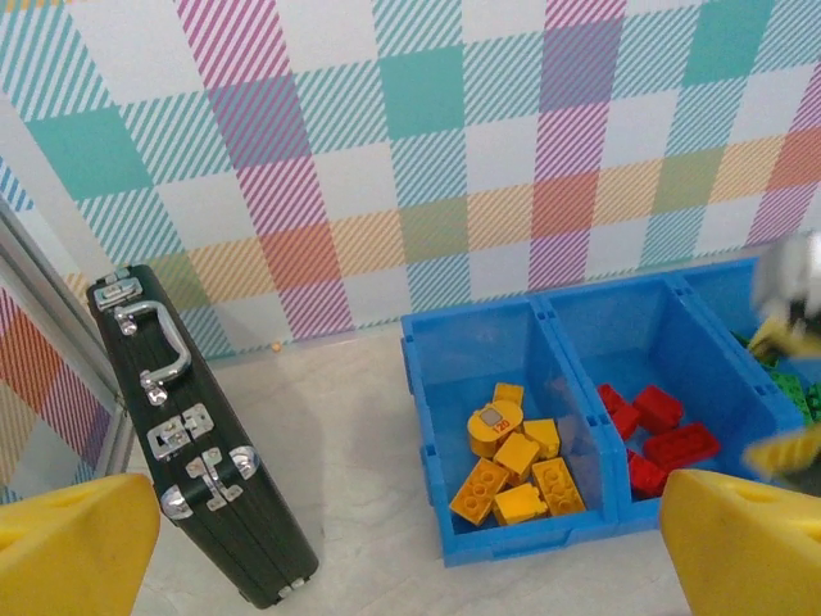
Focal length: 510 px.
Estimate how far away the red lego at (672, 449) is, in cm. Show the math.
Real span ≈ 7.0 cm
Opposite edges: (647, 459), (713, 436)
Span in the image = √((713 - 647)² + (459 - 436)²) = 70 px
Distance from the camera = focal length × real span / span in the image = 510 × 7.0 / 70 = 51.0 cm
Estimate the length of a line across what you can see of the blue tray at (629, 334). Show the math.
Real span ≈ 24.8 cm
Opposite edges: (584, 286), (627, 531)
Span in the image = √((627 - 584)² + (531 - 286)²) = 249 px
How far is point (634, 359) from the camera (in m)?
0.615
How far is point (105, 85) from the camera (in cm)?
47.6
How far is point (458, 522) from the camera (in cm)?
49.0
